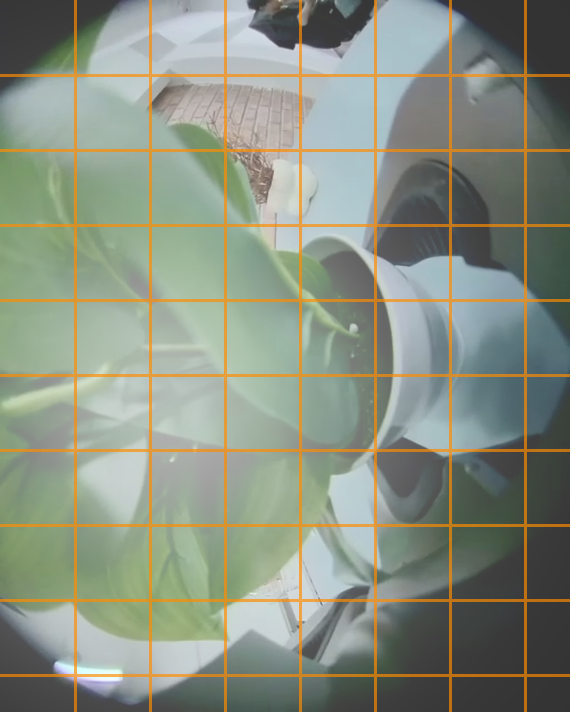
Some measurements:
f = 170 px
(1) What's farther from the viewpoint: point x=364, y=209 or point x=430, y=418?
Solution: point x=364, y=209
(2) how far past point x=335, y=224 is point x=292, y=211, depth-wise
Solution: roughly 2.7 in
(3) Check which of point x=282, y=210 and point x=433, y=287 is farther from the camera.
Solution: point x=282, y=210
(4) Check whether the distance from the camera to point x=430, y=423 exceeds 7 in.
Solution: no
